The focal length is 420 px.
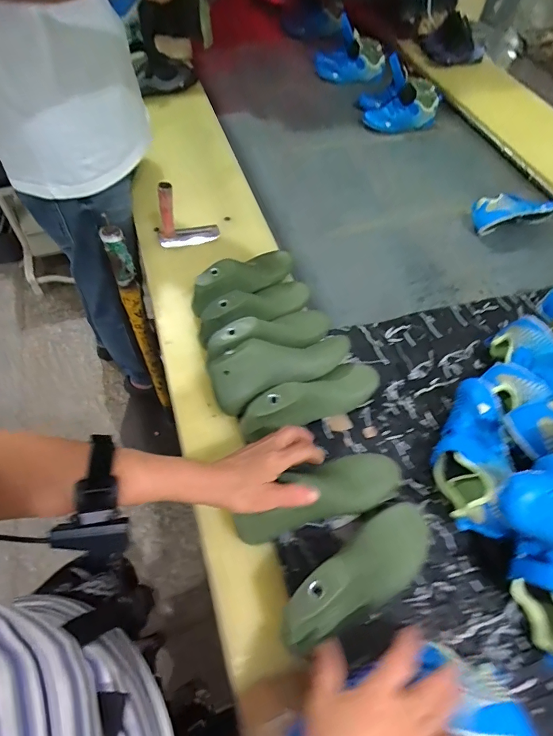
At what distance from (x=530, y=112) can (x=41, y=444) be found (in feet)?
4.83

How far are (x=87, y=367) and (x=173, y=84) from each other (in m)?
0.87

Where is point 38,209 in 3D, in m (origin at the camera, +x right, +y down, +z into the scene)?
(-0.435, -0.290, 0.761)

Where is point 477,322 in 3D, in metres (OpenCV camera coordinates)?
(0.360, -0.082, 0.746)

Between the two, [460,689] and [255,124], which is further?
[255,124]

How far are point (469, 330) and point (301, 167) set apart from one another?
504 mm

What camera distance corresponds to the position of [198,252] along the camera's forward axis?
85.5 centimetres

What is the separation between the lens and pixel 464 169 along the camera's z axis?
1.07m

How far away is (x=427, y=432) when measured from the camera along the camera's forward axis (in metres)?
0.61

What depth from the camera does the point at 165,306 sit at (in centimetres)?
72.3

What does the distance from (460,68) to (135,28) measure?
3.312 ft

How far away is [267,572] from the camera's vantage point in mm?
502

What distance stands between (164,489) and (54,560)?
0.47m

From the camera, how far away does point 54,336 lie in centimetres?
152.2

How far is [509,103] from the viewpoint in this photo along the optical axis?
1213 millimetres

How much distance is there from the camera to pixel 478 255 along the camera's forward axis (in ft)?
3.02

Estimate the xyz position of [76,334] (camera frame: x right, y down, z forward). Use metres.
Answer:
(-0.713, -0.120, 1.490)

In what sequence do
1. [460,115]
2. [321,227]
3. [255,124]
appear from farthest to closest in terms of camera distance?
1. [460,115]
2. [255,124]
3. [321,227]

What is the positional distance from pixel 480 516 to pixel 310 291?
43.2 cm

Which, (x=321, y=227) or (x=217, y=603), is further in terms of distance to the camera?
(x=321, y=227)

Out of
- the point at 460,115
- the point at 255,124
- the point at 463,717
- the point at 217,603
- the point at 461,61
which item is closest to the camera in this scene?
the point at 463,717

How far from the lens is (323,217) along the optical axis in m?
0.89

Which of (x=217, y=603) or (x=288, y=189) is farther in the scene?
(x=288, y=189)
